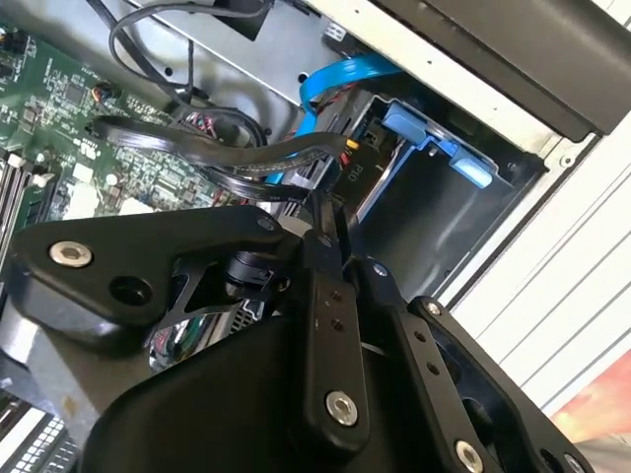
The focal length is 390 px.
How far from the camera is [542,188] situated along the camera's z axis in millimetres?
144

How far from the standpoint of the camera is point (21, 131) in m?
0.291

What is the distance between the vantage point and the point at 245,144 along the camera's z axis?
298 millimetres

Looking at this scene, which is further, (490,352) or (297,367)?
(490,352)

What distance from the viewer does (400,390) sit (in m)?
0.082

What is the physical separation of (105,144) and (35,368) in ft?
0.876

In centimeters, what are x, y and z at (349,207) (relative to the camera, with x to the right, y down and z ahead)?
(1.4, -1.1, 16.0)

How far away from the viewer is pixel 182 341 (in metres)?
0.306

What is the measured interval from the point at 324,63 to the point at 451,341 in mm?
146

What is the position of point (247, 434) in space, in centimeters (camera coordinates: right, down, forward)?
(-1.1, 3.2, 6.3)

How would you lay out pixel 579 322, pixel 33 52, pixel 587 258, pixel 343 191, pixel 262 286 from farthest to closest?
pixel 579 322
pixel 587 258
pixel 33 52
pixel 343 191
pixel 262 286

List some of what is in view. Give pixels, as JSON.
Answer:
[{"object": "blue flat cable", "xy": [345, 74]}]

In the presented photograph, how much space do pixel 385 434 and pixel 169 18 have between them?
20.2 cm

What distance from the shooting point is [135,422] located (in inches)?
2.22

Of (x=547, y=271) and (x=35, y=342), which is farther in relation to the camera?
(x=547, y=271)

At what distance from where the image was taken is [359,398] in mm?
70

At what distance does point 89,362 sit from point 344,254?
8.5 cm

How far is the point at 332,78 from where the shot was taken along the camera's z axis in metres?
0.138
